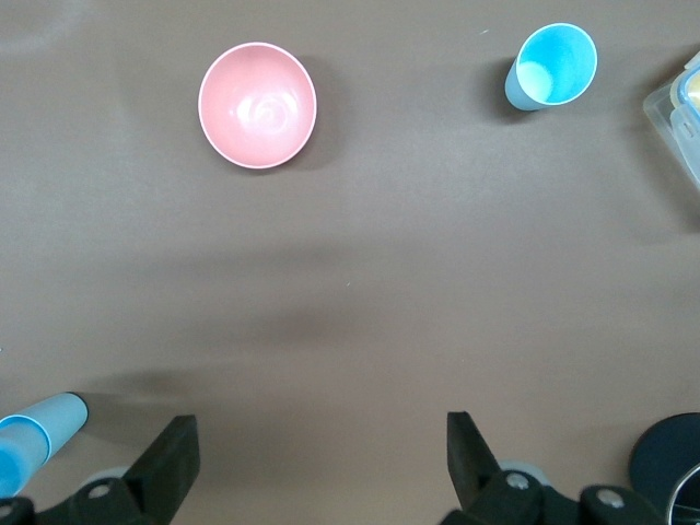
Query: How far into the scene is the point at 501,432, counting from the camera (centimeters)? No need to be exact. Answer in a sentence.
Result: Measured from the camera, the point at 501,432 is 56 cm away.
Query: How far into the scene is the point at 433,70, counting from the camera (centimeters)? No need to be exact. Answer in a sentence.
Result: Measured from the camera, the point at 433,70 is 49 cm away.
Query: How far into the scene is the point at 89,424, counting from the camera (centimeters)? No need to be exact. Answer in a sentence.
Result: Measured from the camera, the point at 89,424 is 61 cm away.
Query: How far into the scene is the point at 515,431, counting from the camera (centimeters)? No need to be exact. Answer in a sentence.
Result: Measured from the camera, the point at 515,431 is 55 cm away.
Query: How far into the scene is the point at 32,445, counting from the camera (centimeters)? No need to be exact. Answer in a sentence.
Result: Measured from the camera, the point at 32,445 is 49 cm away.
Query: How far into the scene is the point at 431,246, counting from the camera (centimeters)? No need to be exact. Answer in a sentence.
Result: Measured from the camera, the point at 431,246 is 52 cm away.
